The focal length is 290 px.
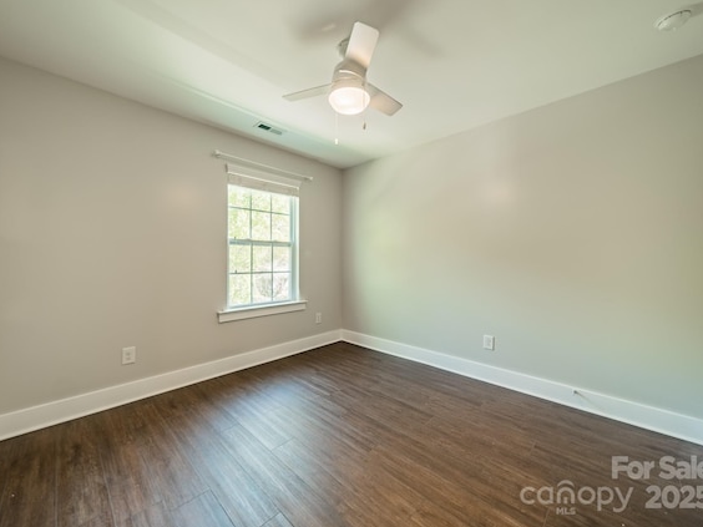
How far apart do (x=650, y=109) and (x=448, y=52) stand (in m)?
1.49

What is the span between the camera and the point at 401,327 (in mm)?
3466

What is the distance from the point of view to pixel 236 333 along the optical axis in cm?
297

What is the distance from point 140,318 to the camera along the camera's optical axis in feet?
7.67

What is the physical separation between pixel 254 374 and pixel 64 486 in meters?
1.53

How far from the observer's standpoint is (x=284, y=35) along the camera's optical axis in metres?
1.67

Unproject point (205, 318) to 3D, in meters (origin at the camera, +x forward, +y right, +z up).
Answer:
(2.74, -1.42, -0.53)

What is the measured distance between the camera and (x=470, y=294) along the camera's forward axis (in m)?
2.93

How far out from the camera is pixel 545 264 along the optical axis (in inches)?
98.5

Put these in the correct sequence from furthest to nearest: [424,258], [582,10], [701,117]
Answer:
[424,258] > [701,117] > [582,10]

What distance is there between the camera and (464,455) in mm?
1758

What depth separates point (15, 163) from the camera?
1823 mm

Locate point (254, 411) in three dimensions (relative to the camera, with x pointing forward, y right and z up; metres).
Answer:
(2.18, -0.74, -1.13)

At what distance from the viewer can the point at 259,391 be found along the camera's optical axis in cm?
250

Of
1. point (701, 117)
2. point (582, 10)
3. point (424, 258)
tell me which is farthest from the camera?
point (424, 258)

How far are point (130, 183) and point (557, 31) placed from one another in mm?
3104

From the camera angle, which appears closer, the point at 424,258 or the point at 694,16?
the point at 694,16

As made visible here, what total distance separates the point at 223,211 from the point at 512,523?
304cm

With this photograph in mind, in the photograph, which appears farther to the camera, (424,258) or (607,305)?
(424,258)

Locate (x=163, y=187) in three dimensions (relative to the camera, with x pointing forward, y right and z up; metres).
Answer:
(2.47, -1.65, 0.67)

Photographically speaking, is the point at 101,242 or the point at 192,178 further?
the point at 192,178

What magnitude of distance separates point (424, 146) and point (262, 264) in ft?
7.40

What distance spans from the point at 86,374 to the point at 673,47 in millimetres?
4500
